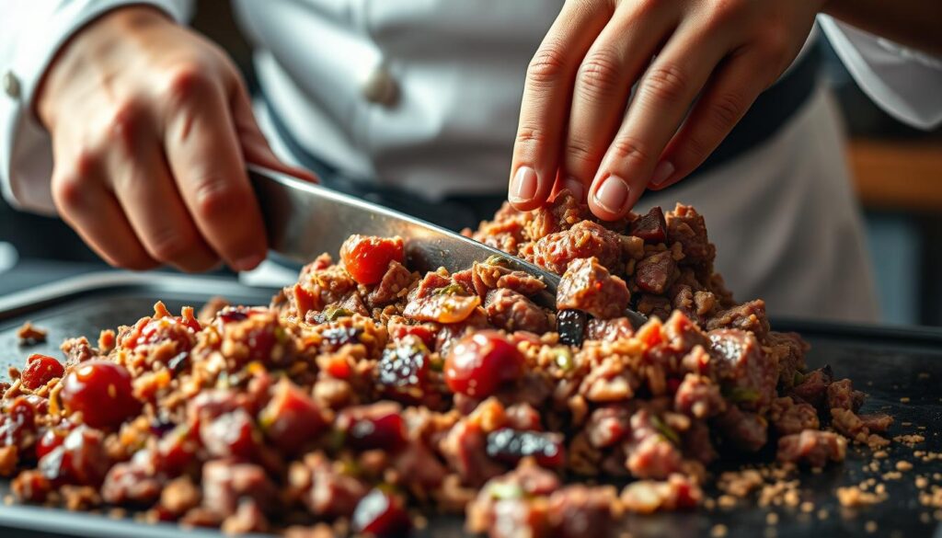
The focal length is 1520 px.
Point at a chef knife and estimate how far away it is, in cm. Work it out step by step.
Location: (347, 215)
Edge pixels: (259, 200), (643, 316)
Span in pixels = sqrt((643 - 259)^2 + (316 - 200)^2) = 401 px
True span ≈ 17.0 cm
Depth = focal length * true span / span in pixels = 1520 * 17.0 / 401 = 64.4 cm
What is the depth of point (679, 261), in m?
0.59
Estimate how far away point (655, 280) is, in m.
0.57
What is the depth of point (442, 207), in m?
0.77
